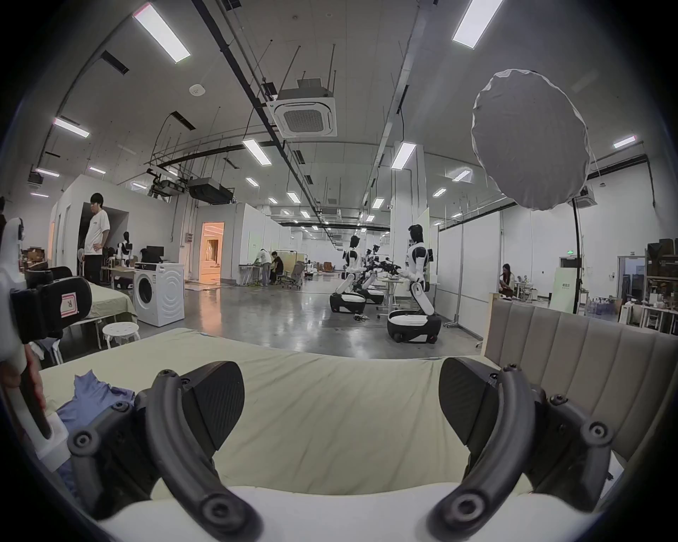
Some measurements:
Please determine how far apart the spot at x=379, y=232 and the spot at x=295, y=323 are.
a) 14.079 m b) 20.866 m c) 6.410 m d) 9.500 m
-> c
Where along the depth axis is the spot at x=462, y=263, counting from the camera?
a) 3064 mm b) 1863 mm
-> a
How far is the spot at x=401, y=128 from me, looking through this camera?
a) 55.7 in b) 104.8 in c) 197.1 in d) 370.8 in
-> c
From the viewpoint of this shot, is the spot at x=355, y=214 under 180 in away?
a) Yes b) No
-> b
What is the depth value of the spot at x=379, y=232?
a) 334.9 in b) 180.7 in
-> a
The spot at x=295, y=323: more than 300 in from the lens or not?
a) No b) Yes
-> a
